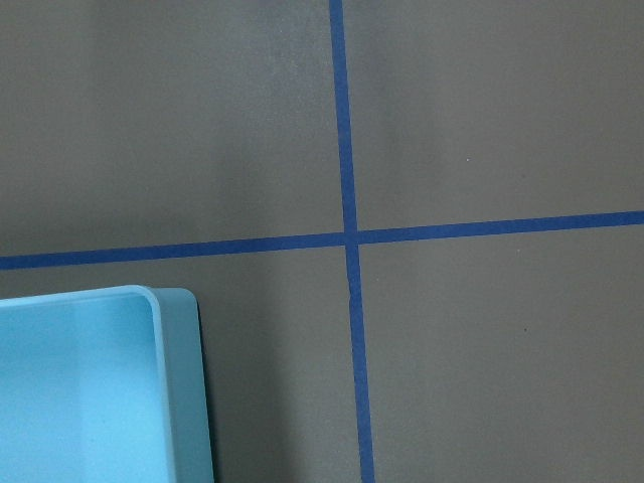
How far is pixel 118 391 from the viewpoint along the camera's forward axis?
13.98 inches

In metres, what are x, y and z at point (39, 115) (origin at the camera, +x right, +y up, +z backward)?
(-0.222, 0.098, -0.364)

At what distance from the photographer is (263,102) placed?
0.363 m

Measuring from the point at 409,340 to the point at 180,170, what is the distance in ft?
0.726

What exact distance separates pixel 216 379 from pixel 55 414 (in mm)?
125

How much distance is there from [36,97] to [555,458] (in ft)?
1.617

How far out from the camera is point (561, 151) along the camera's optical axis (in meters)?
0.361

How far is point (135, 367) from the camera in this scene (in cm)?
35.5

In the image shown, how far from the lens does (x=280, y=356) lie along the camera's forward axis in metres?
0.359

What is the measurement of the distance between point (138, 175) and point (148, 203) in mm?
23

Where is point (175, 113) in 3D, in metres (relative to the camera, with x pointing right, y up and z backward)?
(-0.115, 0.099, -0.363)

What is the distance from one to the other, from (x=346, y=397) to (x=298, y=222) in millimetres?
140

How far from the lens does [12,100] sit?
364 millimetres

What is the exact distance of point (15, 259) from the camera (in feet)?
1.188

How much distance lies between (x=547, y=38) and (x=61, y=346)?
1.467 feet

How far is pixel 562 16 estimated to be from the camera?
1.191 ft

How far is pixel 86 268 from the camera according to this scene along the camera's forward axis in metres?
0.362

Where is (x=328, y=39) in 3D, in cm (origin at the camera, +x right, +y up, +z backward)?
(0.5, 15.7, -36.4)
